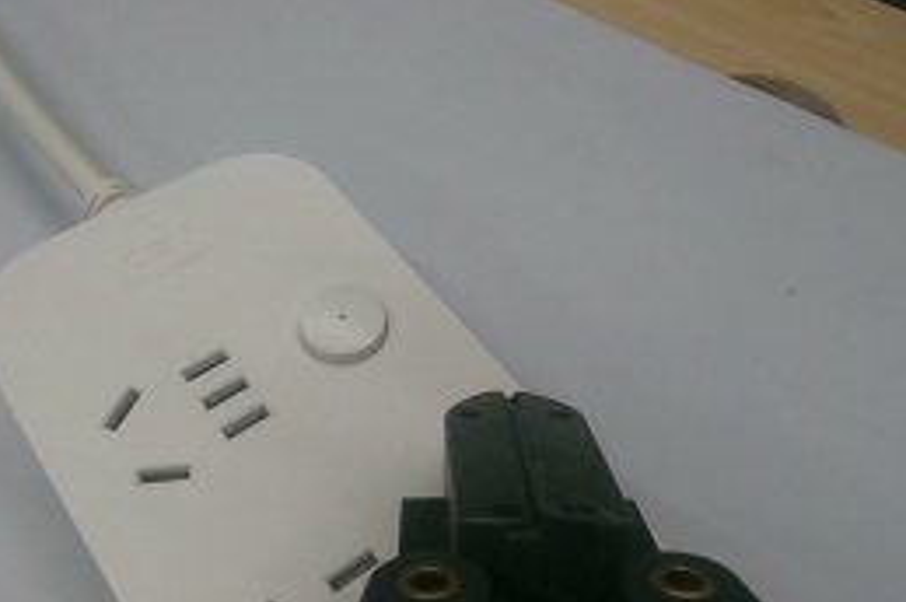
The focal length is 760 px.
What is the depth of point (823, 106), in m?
0.229
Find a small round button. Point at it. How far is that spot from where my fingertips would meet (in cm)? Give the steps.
Where the fingertips would meet: at (482, 456), depth: about 11.2 cm
Small round button: at (344, 316), depth: about 12.3 cm
Forward = object depth - fingertip depth = 12.3 - 11.2 = 1.1 cm
Right of the fingertips: about -2.1 cm
Down from the fingertips: about -2.2 cm
Total distance = sqrt(forward^2 + right^2 + down^2) = sqrt(1.1^2 + (-2.1)^2 + (-2.2)^2) = 3.2 cm
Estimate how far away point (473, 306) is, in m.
0.166
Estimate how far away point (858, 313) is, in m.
0.170
